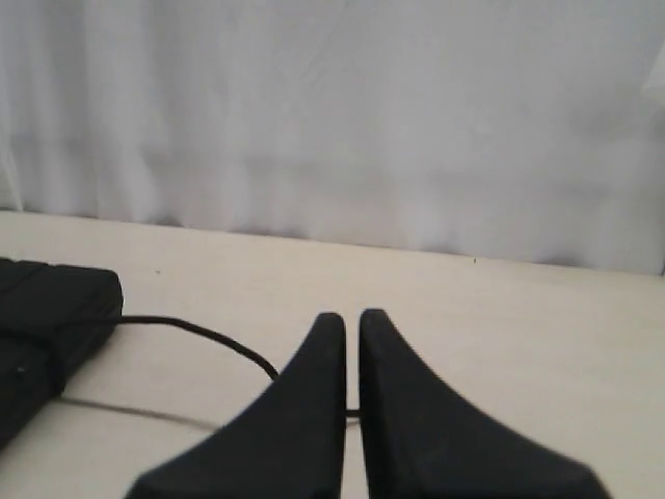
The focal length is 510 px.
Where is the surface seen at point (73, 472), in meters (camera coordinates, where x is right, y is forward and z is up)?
(-0.176, 0.353, -0.166)

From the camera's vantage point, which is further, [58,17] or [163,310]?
[58,17]

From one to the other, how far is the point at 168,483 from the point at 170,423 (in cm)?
38.4

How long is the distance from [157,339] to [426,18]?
1.564ft

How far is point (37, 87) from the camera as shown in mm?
715

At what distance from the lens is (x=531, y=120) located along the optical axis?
658 mm

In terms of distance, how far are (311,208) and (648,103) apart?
0.45m

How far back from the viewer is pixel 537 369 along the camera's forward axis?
0.49 metres

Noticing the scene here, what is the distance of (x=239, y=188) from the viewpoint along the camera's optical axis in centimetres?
74.2

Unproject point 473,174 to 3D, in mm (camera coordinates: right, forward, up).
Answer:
(192, 694, 74)

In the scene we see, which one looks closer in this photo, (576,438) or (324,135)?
(576,438)

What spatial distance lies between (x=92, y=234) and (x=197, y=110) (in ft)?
0.75

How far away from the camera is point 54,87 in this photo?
2.338 ft

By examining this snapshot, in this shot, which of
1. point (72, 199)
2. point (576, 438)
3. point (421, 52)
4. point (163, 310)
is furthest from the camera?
point (72, 199)

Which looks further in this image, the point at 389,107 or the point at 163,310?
the point at 389,107

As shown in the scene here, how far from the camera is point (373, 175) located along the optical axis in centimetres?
71.0

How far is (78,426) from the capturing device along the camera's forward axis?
0.39m

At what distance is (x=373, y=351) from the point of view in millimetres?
94

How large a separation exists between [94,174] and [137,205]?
75 millimetres

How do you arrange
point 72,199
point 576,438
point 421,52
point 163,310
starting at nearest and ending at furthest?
point 576,438
point 163,310
point 421,52
point 72,199

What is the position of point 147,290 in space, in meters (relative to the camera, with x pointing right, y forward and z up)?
(-0.211, 0.588, -0.070)

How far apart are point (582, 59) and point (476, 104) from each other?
130 millimetres

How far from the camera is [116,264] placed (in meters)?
0.64
